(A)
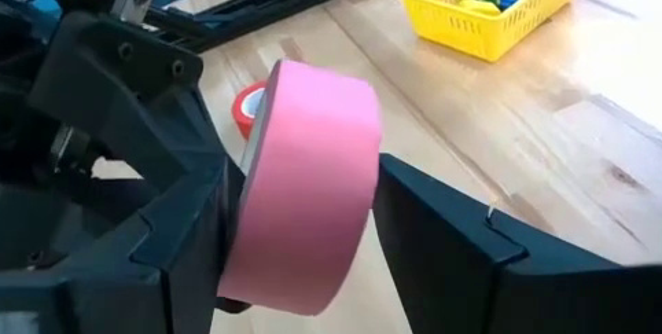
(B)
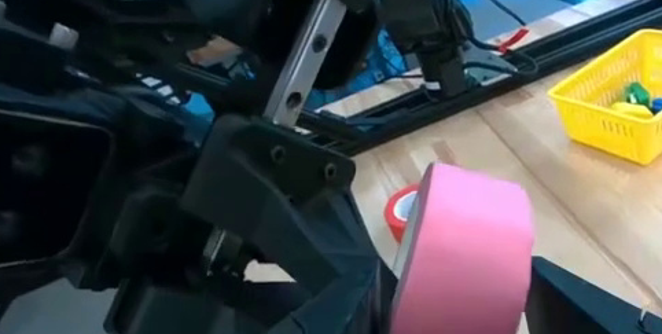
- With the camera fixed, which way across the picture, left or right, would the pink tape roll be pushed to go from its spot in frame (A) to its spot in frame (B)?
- Right.
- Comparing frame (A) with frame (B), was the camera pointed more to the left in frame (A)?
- No.
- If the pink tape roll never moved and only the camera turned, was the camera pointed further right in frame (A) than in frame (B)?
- Yes.
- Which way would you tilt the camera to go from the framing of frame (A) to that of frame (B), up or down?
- Up.
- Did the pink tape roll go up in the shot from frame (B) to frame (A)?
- Yes.
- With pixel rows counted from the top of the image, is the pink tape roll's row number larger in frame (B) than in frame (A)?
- Yes.
